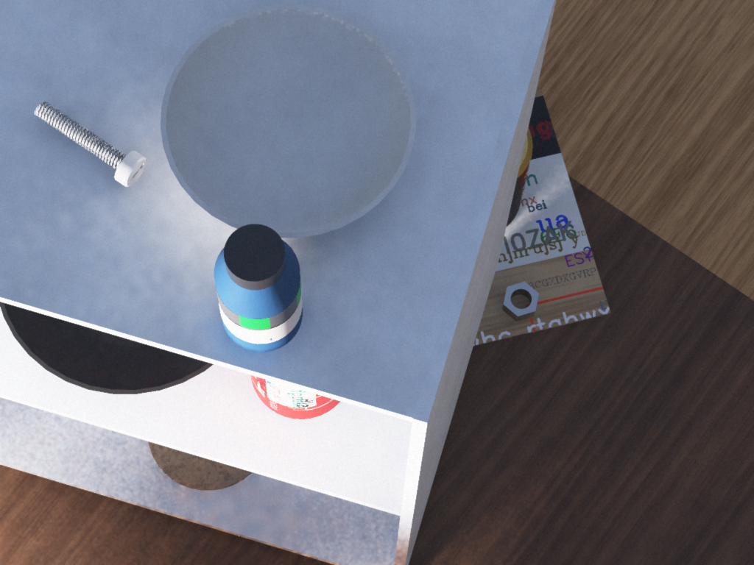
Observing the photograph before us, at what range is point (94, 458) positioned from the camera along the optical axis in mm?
1472

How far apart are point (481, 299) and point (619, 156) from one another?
0.915m

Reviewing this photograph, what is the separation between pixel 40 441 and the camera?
58.09 inches

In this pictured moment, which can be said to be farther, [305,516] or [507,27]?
[305,516]

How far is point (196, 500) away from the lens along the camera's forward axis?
4.797 feet

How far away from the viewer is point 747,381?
1.511 m

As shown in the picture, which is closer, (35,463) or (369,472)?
(369,472)

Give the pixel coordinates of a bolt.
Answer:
(94, 144)

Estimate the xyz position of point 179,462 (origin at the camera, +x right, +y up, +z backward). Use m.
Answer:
(-0.150, -0.136, -1.468)

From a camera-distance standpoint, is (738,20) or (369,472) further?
(738,20)

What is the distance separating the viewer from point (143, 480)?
4.812 ft

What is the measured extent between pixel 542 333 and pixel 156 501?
32.7 centimetres

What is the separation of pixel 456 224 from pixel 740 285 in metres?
1.210

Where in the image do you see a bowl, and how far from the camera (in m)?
(288,120), 1.065 m

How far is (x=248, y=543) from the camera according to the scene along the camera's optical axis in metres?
1.462

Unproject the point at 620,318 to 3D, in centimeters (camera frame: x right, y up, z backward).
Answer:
(19.2, -2.9, -152.6)

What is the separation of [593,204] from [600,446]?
0.200 m

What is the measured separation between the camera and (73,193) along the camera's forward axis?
105.3 cm

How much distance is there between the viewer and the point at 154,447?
57.91 inches
